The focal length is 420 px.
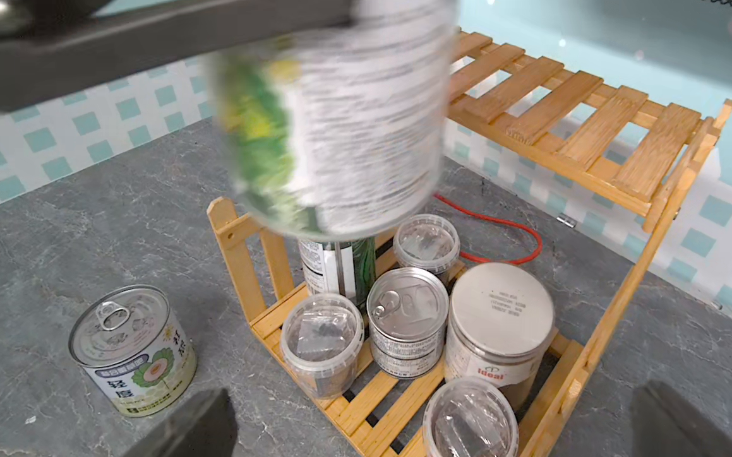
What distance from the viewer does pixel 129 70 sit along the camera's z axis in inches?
4.12

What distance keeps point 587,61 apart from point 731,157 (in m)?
0.191

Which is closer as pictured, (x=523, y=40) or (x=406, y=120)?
(x=406, y=120)

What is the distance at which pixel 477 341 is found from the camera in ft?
1.072

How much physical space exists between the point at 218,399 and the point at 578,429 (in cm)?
39.7

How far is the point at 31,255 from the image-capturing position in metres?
0.591

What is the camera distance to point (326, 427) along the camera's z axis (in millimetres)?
420

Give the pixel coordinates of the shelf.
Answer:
[573,107]

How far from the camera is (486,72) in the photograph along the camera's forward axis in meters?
0.290

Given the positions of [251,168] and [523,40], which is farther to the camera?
[523,40]

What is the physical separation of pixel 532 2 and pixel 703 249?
1.200ft

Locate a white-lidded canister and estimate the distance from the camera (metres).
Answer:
(501, 331), 0.330 metres

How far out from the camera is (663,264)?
1.753 feet

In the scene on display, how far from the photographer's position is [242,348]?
1.583ft

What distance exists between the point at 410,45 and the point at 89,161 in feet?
2.591

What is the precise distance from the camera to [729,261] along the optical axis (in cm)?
46.6

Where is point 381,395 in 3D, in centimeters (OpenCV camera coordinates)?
(1.9, 14.1, 41.3)

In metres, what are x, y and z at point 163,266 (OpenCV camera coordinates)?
(-0.237, 0.038, 0.566)

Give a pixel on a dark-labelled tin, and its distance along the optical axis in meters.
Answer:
(340, 265), 0.405 meters

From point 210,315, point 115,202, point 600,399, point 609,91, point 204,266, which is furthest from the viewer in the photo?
point 115,202

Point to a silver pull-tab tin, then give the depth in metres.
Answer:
(406, 322), 0.392 metres
